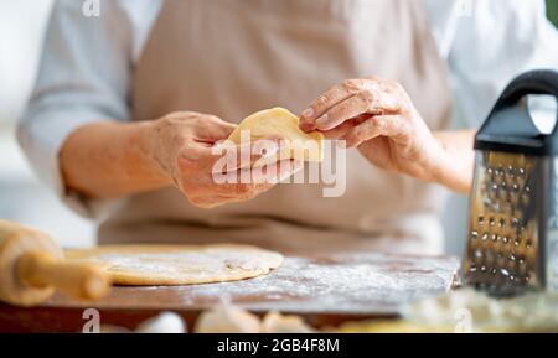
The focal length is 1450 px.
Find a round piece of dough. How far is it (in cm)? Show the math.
Pixel: (180, 264)
Endpoints: (66, 257), (282, 261)
Size in the image = √((282 − 66)² + (261 − 257)²) = 216 px
Real size ≈ 27.0 cm
Depth = focal length × real size / size in the image = 1450 × 27.0 / 216 = 181.2 cm
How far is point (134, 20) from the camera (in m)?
2.113
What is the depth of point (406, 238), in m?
2.154
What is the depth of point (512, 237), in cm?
157.7
